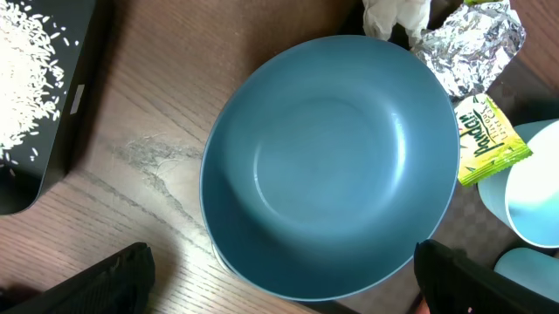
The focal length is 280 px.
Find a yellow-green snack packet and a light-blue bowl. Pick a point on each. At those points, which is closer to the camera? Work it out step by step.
Yellow-green snack packet: pixel (493, 147), depth ~ 23.0 cm
Light-blue bowl: pixel (330, 161), depth ~ 25.5 cm
Comparison: 23.0 < 25.5
Answer: yellow-green snack packet
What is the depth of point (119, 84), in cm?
22.5
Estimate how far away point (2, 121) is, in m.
0.22
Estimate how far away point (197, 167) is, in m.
0.25
